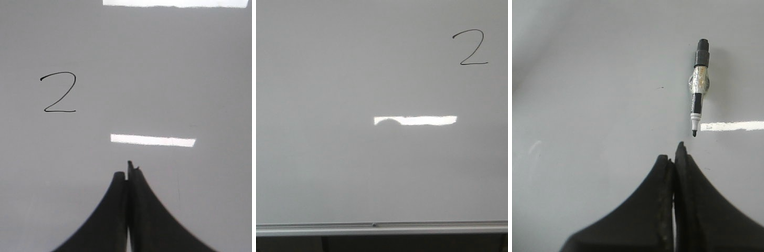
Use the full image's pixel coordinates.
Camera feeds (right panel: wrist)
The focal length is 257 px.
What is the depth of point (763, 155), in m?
0.354
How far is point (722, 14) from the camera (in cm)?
38.5
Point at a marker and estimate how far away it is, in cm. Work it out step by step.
Position in the image: (698, 92)
Edge pixels: (698, 41), (699, 121)
Span in the image = sqrt((699 - 698)^2 + (121 - 41)^2) = 80 px
Physical span ≈ 11.3 cm
Distance from the camera = focal length * physical span / span in the image = 257 * 11.3 / 80 = 36.3 cm
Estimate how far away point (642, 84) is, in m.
0.374
